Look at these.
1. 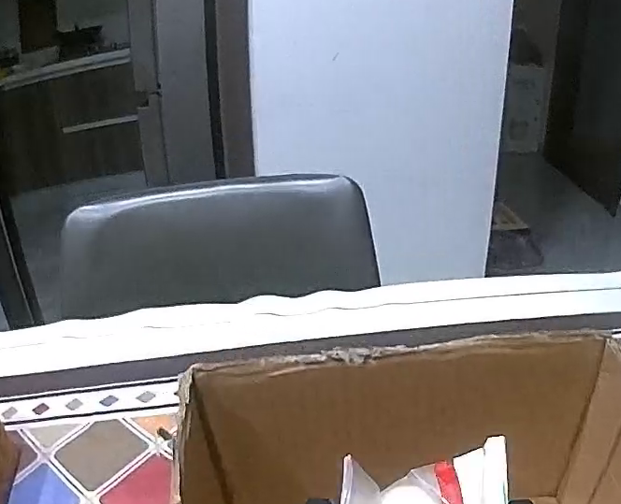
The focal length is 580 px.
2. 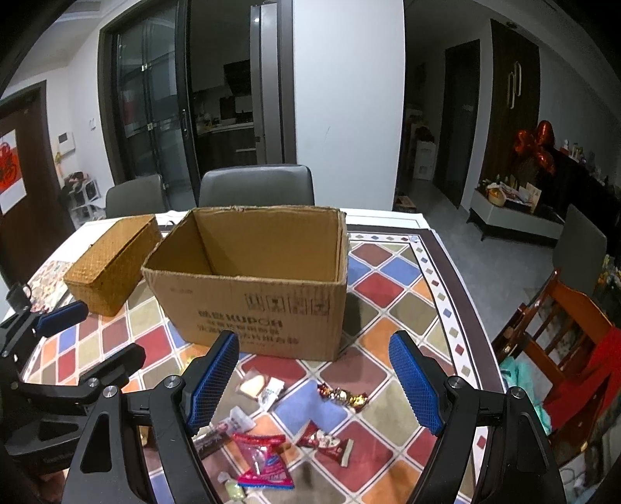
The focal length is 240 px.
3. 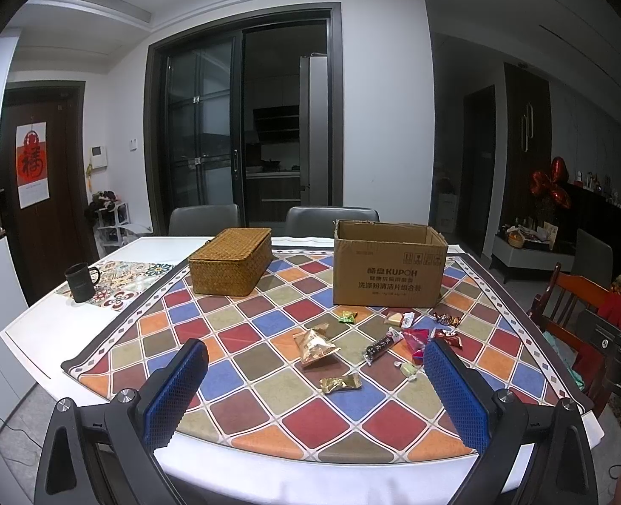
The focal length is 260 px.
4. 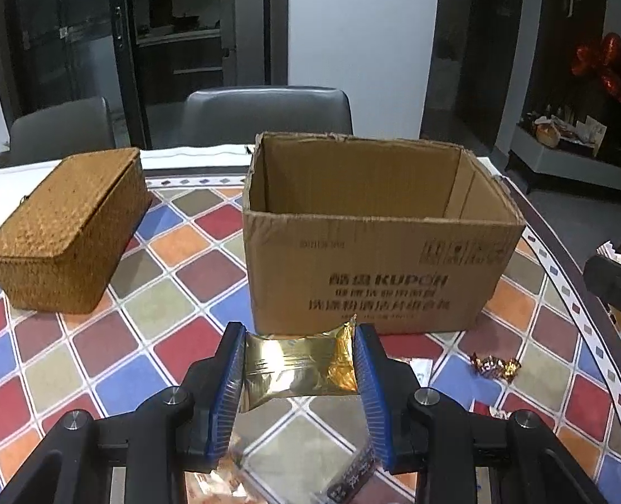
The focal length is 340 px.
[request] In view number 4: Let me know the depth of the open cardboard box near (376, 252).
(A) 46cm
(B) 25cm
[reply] (B)
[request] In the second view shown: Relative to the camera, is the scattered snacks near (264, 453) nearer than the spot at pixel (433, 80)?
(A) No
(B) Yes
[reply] (B)
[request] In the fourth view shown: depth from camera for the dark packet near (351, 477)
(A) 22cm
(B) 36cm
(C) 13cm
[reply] (A)
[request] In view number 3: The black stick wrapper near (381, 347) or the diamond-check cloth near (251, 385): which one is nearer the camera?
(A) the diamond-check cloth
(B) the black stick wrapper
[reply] (A)
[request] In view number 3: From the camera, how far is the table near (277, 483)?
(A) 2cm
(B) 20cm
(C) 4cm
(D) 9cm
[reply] (B)
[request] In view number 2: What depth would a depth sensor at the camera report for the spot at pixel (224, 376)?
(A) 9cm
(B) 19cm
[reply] (A)
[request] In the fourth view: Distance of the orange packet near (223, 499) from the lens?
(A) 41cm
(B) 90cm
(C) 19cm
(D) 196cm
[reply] (C)
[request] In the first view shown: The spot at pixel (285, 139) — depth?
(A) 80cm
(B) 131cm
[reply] (B)
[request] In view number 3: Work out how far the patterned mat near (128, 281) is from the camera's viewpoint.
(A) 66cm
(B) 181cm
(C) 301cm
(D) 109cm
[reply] (A)
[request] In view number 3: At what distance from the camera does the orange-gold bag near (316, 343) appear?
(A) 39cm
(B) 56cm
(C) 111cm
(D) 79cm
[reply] (A)
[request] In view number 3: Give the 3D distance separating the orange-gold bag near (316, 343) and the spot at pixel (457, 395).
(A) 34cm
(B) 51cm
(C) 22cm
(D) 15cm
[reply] (A)
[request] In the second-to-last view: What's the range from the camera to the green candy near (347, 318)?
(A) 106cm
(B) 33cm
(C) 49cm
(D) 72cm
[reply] (C)
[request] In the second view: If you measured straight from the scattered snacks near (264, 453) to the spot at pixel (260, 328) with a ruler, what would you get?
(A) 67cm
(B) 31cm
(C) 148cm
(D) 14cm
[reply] (D)
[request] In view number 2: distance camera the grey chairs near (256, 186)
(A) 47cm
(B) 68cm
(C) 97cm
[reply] (B)
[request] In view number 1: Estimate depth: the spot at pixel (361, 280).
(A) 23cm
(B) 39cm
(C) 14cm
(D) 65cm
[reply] (D)
